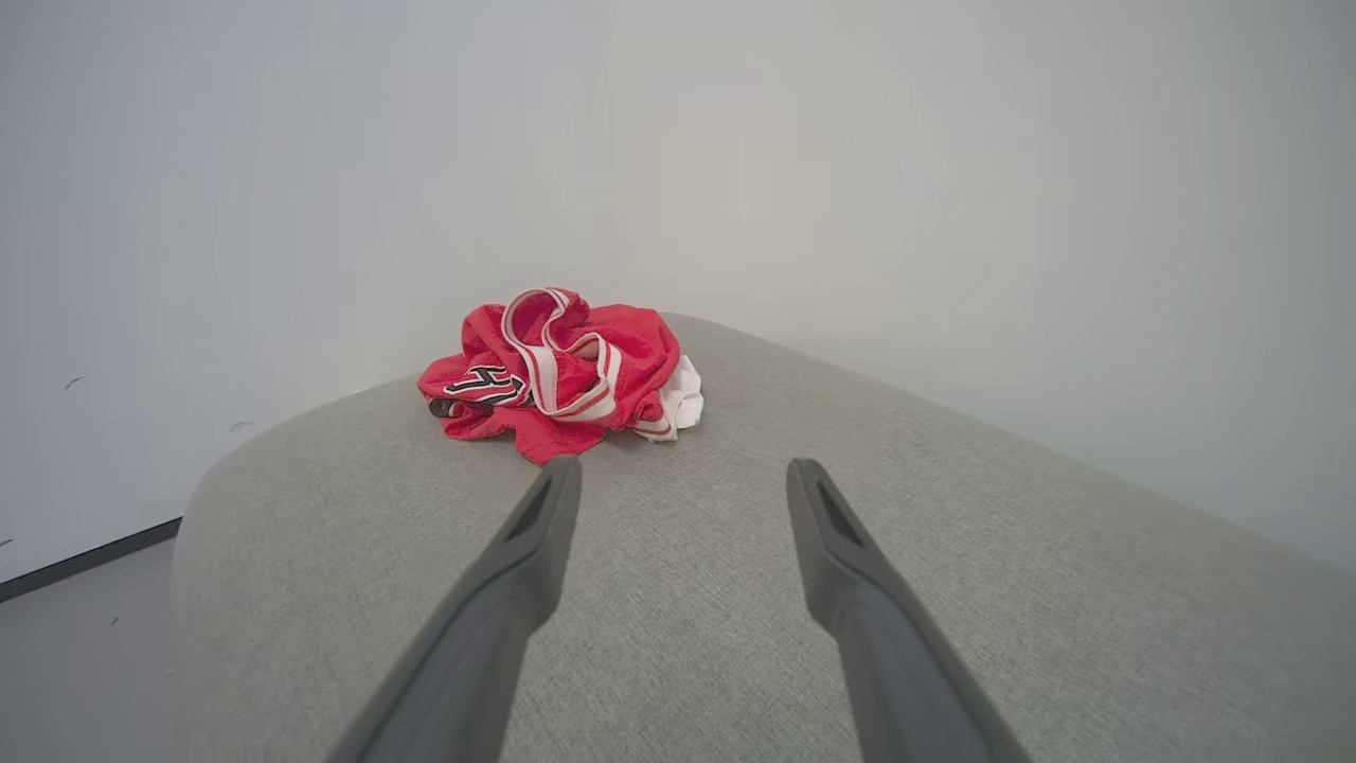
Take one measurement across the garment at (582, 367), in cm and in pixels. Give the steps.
Physical size ~ 19.7 cm
Edge pixels: (424, 395), (679, 351)
Size in pixels = sqrt((679 - 424)**2 + (395 - 351)**2) = 259 px
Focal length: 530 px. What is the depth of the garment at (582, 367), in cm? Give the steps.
Depth = focal length * physical size / size in pixels = 530 * 19.7 / 259 = 40.3 cm
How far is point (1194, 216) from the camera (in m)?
0.391
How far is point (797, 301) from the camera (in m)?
0.689
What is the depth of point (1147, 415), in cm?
45.6
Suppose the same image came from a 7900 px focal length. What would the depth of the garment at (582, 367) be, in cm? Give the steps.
Depth = focal length * physical size / size in pixels = 7900 * 19.7 / 259 = 600.9 cm
